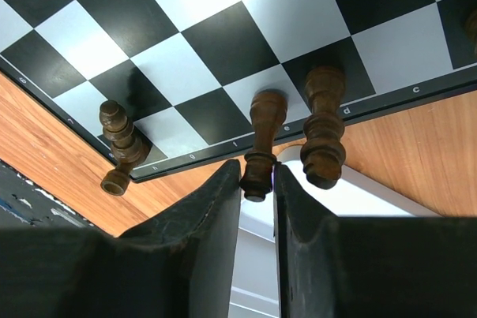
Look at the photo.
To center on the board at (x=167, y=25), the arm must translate left.
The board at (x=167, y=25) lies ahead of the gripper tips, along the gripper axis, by 1.6 in.
